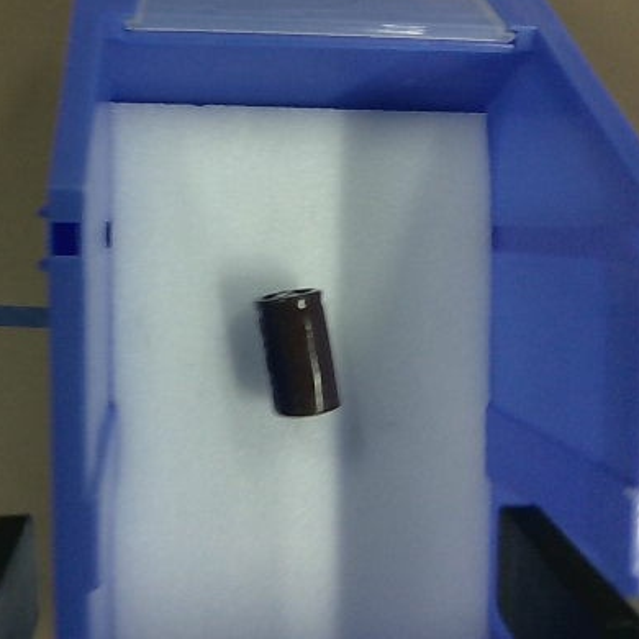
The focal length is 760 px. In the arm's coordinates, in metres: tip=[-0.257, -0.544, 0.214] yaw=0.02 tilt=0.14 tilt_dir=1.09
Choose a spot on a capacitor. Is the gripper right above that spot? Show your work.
Capacitor: at (299, 356)
Where the gripper would land: (203, 382)
Offset right in the picture ≈ 0.041 m
Offset up in the picture ≈ 0.014 m
Picture right, in the arm's axes = (cos(yaw), sin(yaw)) = (cos(0.02), sin(0.02)) = (1.000, 0.020)
Picture up, in the arm's axes = (-sin(yaw), cos(yaw)) = (-0.020, 1.000)
Move = offset right · picture right + offset up · picture up = 0.041 · (1.000, 0.020) + 0.014 · (-0.020, 1.000) = (0.041, 0.015) m
Goal = tip + move = (-0.257, -0.544) + (0.041, 0.015) = (-0.216, -0.529) m
Distance to move = √(0.041² + 0.015²) = 0.044 m
Lined up (within 0.02 m)? 0.044 ≥ 0.02, so no
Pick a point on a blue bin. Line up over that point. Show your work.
Blue bin: at (71, 279)
Where the gripper would land: (203, 382)
Offset right in the picture ≈ -0.049 m
Offset up in the picture ≈ 0.052 m
Picture right, in the arm's axes = (cos(yaw), sin(yaw)) = (cos(0.02), sin(0.02)) = (1.000, 0.020)
Picture up, in the arm's axes = (-sin(yaw), cos(yaw)) = (-0.020, 1.000)
Move = offset right · picture right + offset up · picture up = -0.049 · (1.000, 0.020) + 0.052 · (-0.020, 1.000) = (-0.050, 0.051) m
Goal = tip + move = (-0.257, -0.544) + (-0.050, 0.051) = (-0.307, -0.493) m
Distance to move = √((-0.050)² + 0.051²) = 0.071 m
Lined up before moving (within 0.02 m)? 0.071 ≥ 0.02, so no
